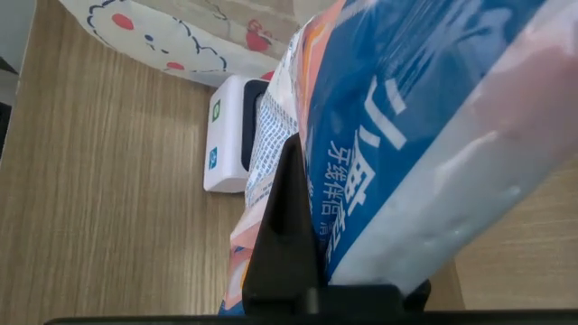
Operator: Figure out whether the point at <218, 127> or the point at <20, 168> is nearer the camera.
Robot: point at <20, 168>
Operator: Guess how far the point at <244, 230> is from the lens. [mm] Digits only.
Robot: 122
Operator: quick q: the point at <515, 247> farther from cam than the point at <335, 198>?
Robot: yes
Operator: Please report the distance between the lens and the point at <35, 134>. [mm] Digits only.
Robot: 202
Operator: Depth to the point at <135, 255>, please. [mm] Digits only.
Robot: 211
